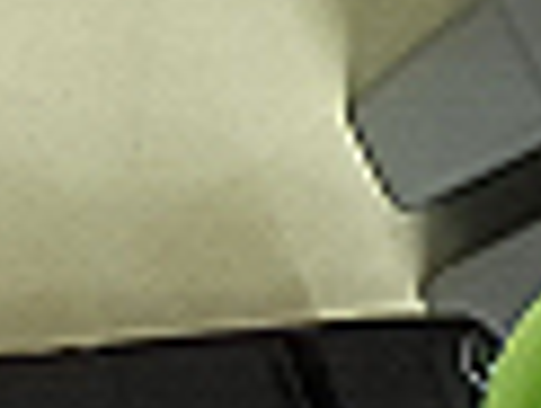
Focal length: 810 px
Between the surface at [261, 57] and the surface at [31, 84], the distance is 14 inches.
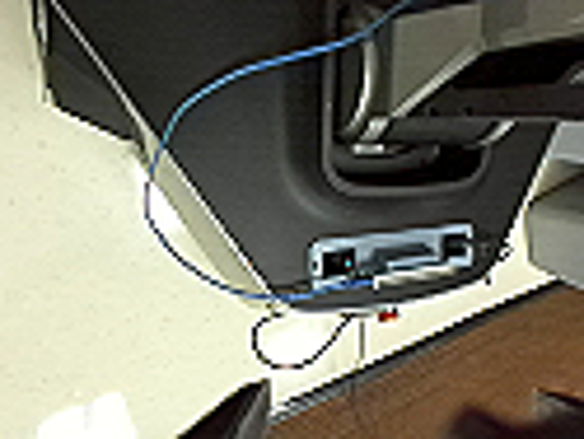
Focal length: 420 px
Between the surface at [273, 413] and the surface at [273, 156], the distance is 28 inches.
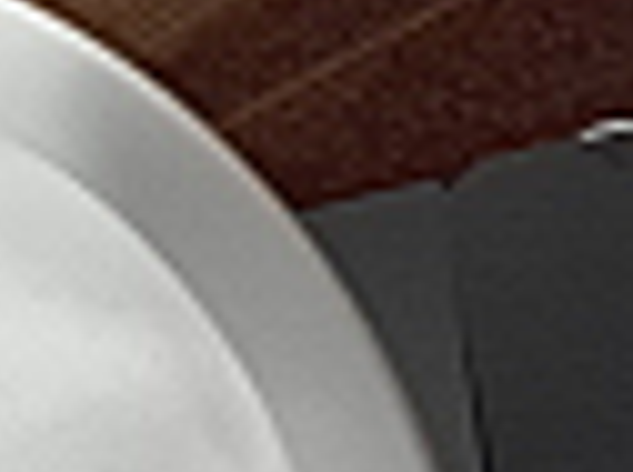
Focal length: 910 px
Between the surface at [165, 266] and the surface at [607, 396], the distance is 14 inches.
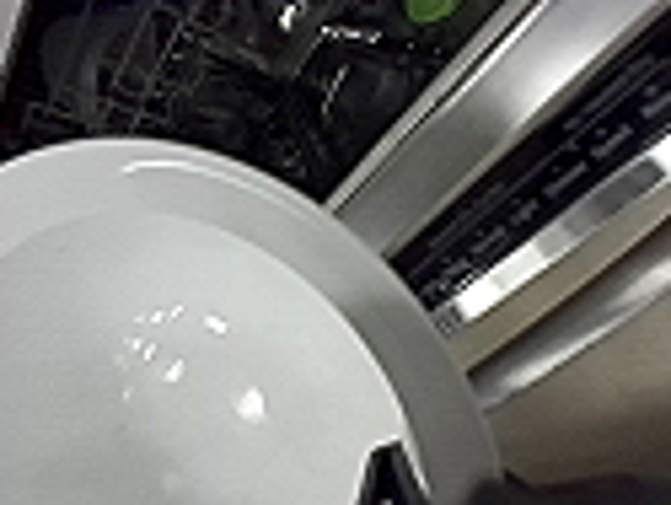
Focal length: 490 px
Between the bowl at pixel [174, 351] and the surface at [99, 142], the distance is 3 inches.
